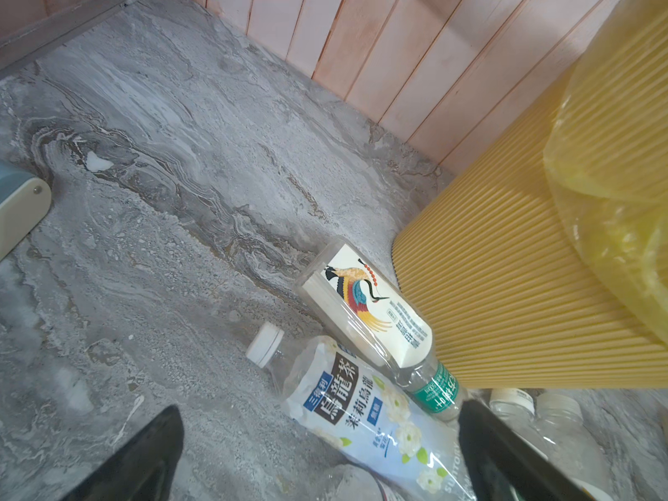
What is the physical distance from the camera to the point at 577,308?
0.196 meters

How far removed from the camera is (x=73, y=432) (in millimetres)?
168

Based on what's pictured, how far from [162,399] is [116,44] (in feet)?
1.181

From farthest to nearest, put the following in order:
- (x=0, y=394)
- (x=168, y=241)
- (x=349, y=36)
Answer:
(x=349, y=36)
(x=168, y=241)
(x=0, y=394)

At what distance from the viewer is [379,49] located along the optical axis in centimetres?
44.0

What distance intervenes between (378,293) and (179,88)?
0.316m

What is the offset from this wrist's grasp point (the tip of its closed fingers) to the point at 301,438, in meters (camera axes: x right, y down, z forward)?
(-0.022, 0.092, 0.135)

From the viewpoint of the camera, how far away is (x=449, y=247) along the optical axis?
282 millimetres

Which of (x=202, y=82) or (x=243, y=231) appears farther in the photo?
(x=202, y=82)

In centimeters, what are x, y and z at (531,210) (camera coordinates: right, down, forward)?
(14.4, -2.7, 21.4)

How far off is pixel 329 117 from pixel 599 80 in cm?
31.7

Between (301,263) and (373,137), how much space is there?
10.43 inches

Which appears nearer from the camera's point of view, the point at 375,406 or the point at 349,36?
the point at 375,406

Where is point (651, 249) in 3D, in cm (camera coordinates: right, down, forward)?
(17.0, 0.0, 15.9)

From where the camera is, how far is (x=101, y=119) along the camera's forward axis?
0.873ft

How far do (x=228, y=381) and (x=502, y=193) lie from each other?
263 mm

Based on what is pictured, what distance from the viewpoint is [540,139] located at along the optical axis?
0.210 m

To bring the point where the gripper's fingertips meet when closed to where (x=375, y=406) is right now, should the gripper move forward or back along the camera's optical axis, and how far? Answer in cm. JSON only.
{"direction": "forward", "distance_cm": 11.0}

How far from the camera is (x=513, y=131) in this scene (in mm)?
237

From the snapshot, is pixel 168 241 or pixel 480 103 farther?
pixel 480 103

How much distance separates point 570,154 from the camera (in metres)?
0.187

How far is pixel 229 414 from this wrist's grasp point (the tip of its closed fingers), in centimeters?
15.6

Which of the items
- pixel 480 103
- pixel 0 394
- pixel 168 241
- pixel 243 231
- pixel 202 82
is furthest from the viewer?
pixel 480 103

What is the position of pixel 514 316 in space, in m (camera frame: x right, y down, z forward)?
(0.145, 0.050, 0.233)

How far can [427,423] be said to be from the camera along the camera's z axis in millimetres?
218

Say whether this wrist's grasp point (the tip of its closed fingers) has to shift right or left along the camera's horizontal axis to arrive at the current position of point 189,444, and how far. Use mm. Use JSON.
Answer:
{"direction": "left", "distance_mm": 98}

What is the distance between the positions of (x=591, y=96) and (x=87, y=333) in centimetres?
36.5
